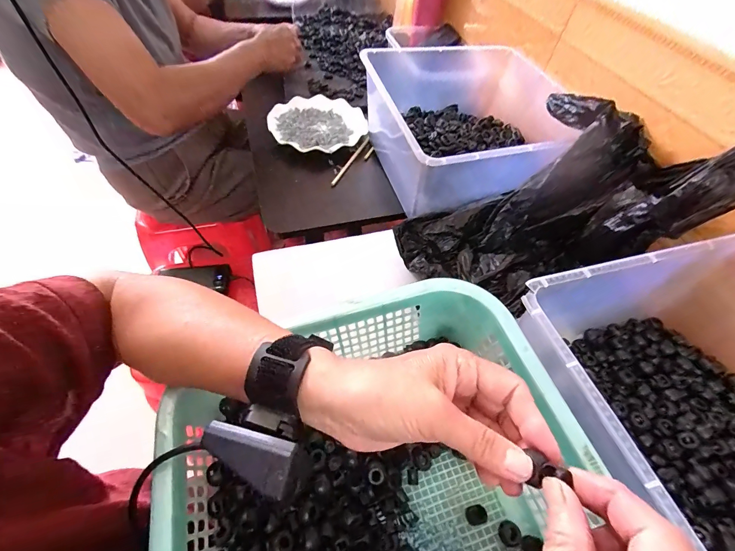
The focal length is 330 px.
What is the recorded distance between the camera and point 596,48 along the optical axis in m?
0.479

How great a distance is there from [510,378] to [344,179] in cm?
47.1

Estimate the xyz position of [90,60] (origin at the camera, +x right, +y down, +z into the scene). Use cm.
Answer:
(-40.7, -31.6, 49.0)

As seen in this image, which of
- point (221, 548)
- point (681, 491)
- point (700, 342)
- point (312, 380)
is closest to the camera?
point (312, 380)

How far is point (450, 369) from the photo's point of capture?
0.673ft

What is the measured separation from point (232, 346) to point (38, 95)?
716 mm

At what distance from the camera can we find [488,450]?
0.592 feet

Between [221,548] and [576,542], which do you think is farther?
[221,548]

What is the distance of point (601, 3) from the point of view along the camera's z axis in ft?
1.503

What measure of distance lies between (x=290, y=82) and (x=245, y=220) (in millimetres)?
362

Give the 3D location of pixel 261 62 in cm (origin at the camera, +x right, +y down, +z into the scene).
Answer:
(-19.8, -39.9, 62.3)

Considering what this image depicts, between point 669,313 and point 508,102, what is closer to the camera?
point 669,313

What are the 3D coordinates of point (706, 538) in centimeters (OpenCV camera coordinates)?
(28.4, 22.1, 27.9)

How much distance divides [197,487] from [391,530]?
6.27 inches

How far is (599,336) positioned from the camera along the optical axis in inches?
15.64

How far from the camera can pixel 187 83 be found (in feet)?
1.705

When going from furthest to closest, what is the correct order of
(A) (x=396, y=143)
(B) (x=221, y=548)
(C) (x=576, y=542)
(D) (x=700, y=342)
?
(A) (x=396, y=143)
(D) (x=700, y=342)
(B) (x=221, y=548)
(C) (x=576, y=542)

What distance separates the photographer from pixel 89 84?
0.557 metres

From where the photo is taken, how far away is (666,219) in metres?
0.343

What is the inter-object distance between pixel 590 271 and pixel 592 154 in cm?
19.6

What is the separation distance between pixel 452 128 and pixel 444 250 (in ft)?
0.916

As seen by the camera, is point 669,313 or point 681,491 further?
point 669,313

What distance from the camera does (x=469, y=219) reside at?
0.441 m
